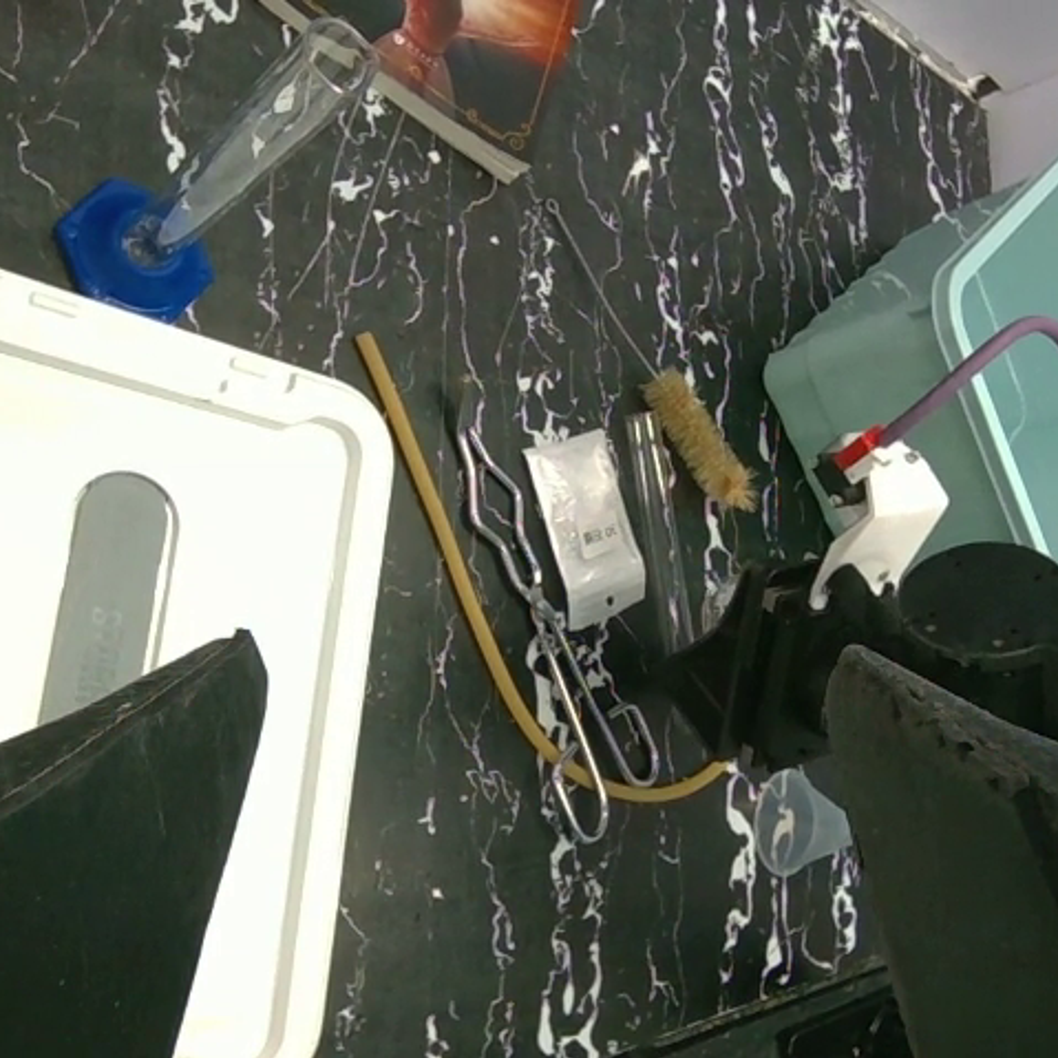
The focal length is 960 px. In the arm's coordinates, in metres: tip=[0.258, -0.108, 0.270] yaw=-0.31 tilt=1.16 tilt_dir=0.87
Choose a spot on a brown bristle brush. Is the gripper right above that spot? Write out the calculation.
Brown bristle brush: at (690, 429)
Spot straight below the gripper: (87, 662)
Error right in the picture ≈ 0.308 m
Error up in the picture ≈ 0.133 m
Picture right, in the arm's axes = (cos(yaw), sin(yaw)) = (cos(-0.31), sin(-0.31)) = (0.952, -0.305)
Picture up, in the arm's axes = (-sin(yaw), cos(yaw)) = (0.305, 0.952)
Move = error right × picture right + error up × picture up = 0.308 × (0.952, -0.305) + 0.133 × (0.305, 0.952) = (0.334, 0.033) m
Target = tip + move = (0.258, -0.108) + (0.334, 0.033) = (0.592, -0.075) m
Distance to move = √(0.334² + 0.033²) = 0.336 m
Lined up (within 0.02 m)? 0.336 ≥ 0.02, so no
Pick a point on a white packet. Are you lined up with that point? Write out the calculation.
White packet: at (573, 464)
Spot straight below the gripper: (87, 662)
Error right in the picture ≈ 0.234 m
Error up in the picture ≈ 0.104 m
Picture right, in the arm's axes = (cos(yaw), sin(yaw)) = (cos(-0.31), sin(-0.31)) = (0.952, -0.305)
Picture up, in the arm's axes = (-sin(yaw), cos(yaw)) = (0.305, 0.952)
Move = error right × picture right + error up × picture up = 0.234 × (0.952, -0.305) + 0.104 × (0.305, 0.952) = (0.254, 0.028) m
Target = tip + move = (0.258, -0.108) + (0.254, 0.028) = (0.512, -0.080) m
Distance to move = √(0.254² + 0.028²) = 0.256 m
Lined up (within 0.02 m)? 0.256 ≥ 0.02, so no
